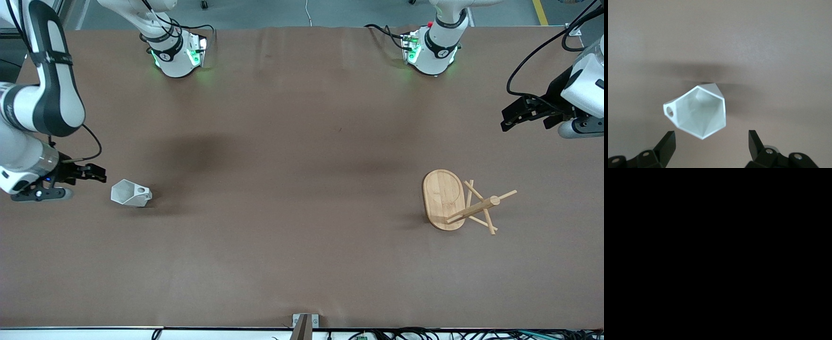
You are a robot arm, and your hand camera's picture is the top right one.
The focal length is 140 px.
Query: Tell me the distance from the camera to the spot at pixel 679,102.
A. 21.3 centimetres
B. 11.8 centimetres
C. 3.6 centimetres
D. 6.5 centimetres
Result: A
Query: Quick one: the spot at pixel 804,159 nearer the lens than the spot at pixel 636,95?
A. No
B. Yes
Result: B
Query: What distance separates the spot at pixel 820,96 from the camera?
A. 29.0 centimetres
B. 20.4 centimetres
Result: A
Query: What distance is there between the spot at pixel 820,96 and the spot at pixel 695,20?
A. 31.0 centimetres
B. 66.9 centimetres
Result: A
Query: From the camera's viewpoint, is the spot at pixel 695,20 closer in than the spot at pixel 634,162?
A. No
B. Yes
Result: A
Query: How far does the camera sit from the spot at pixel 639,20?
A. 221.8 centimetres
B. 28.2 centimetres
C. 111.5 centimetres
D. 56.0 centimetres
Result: B
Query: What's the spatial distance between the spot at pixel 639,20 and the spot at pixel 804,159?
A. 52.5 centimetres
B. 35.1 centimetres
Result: B
